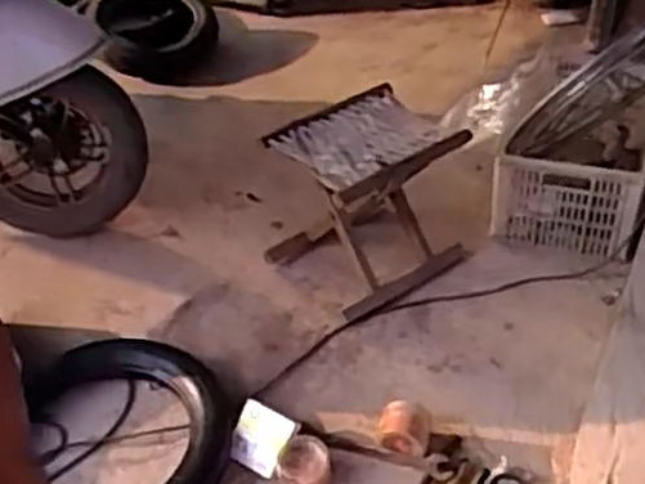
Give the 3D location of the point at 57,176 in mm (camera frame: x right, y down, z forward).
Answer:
(-576, -141, 1945)

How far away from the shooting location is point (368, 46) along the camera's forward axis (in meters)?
2.67

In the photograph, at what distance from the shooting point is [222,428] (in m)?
1.51

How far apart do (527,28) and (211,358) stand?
5.370ft

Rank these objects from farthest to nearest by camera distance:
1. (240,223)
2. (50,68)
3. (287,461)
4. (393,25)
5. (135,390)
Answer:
1. (393,25)
2. (240,223)
3. (50,68)
4. (135,390)
5. (287,461)

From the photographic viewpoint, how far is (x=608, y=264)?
5.827ft

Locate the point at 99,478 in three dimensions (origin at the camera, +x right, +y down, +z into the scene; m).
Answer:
(-0.368, 0.391, 1.476)

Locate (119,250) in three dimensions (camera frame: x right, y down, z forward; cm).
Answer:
(-44.8, 1.8, 196.6)

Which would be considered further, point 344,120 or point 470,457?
point 344,120

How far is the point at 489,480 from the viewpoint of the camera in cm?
140.1

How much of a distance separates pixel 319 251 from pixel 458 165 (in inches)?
17.25

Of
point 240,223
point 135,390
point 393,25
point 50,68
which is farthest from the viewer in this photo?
point 393,25

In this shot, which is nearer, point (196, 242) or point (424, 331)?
point (424, 331)

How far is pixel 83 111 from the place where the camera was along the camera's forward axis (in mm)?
1847

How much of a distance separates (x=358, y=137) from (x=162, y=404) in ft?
2.02

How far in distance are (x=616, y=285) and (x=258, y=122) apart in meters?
1.03

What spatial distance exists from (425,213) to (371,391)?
26.60 inches

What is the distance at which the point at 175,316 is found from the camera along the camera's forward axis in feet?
5.85

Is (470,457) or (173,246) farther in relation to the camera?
(173,246)

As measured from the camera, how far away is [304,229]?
6.395 ft

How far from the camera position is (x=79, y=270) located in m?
1.92

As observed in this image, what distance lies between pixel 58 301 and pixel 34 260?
5.55 inches

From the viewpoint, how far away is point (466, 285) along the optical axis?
178.3cm
